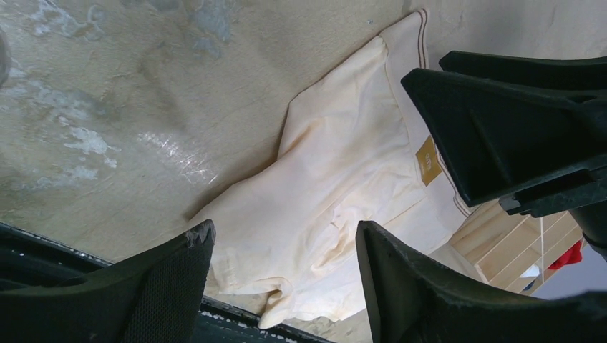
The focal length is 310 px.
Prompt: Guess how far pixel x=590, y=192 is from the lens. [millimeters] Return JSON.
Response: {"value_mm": 141}

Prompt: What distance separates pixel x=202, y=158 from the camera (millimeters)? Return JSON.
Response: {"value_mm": 189}

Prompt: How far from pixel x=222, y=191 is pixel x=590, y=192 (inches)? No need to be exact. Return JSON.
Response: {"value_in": 8}

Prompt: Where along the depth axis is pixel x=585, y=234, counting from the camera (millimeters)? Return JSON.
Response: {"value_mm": 165}

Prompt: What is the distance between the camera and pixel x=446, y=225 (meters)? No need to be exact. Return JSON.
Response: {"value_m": 0.40}

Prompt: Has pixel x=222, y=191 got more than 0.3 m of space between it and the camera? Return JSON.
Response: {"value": false}

